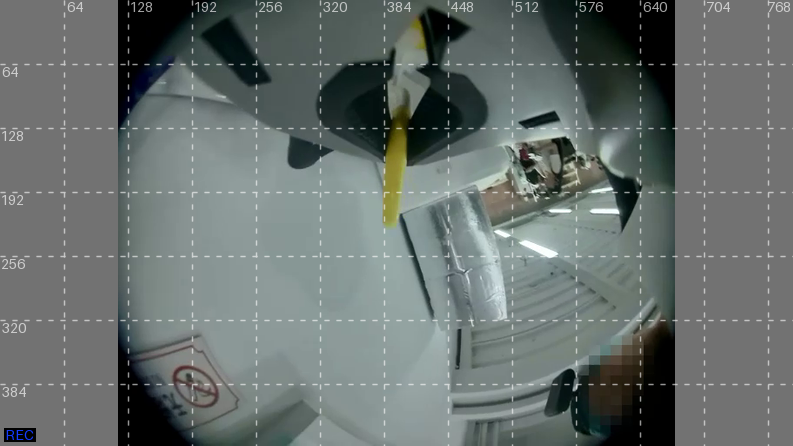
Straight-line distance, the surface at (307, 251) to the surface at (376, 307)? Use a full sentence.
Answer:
Measured point to point, the surface at (307, 251) and the surface at (376, 307) are 24.2 centimeters apart.
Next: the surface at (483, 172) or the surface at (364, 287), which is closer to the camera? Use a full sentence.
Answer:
The surface at (483, 172) and the surface at (364, 287) differ in depth, and the closer of them is the surface at (364, 287).
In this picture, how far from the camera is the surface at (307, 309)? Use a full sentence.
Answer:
The surface at (307, 309) appears at a camera distance of 18.2 centimeters.
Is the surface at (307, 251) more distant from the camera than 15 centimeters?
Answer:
yes
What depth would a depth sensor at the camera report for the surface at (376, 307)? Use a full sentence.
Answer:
The camera sees the surface at (376, 307) at a depth of 33.0 centimeters.
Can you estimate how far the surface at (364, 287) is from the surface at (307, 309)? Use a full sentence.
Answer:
From the surface at (307, 309) to the surface at (364, 287) it is 15.7 centimeters.
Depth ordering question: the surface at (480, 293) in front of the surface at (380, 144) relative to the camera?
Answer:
no
